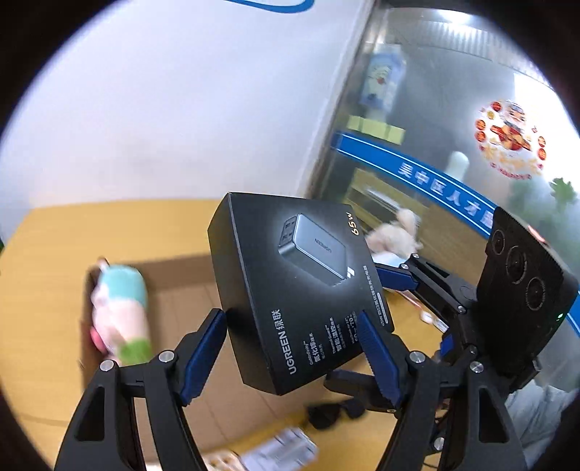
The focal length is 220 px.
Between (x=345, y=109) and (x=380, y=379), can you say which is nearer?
(x=380, y=379)

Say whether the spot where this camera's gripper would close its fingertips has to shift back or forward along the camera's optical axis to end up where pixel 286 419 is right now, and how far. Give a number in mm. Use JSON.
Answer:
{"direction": "forward", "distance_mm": 159}

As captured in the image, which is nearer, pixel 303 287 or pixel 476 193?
pixel 303 287

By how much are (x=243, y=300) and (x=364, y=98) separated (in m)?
1.165

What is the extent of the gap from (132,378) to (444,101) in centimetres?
105.9

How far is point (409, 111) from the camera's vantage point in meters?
0.709

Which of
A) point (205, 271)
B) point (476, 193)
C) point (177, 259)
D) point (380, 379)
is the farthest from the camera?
point (476, 193)

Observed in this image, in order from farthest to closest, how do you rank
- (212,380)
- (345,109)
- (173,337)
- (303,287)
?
1. (345,109)
2. (173,337)
3. (212,380)
4. (303,287)

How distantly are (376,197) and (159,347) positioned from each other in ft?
3.117

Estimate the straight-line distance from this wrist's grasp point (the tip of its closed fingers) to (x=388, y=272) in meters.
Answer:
0.091

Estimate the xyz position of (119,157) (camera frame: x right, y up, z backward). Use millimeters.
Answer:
(-626, 340, -576)

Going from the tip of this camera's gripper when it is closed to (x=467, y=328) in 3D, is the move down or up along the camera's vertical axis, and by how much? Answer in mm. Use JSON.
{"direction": "down", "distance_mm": 27}

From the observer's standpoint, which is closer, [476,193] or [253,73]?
[476,193]

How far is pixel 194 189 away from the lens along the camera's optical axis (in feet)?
2.759

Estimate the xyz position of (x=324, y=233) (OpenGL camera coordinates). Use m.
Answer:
(0.020, 0.010, -0.128)

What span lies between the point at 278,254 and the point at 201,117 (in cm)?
82.1

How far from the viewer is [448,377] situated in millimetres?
63

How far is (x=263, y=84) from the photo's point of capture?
71.0 centimetres

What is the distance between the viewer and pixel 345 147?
3.312 ft

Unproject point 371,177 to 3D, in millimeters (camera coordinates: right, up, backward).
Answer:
(362, 330, -928)

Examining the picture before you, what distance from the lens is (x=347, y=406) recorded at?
31.4 centimetres

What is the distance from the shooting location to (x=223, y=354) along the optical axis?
357mm

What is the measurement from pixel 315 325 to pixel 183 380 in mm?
69

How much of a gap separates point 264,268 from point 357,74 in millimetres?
1201

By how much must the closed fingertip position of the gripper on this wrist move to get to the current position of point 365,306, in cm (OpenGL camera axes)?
(4.7, 0.0, -0.2)

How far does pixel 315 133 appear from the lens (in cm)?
98.3

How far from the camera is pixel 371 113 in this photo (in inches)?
34.21
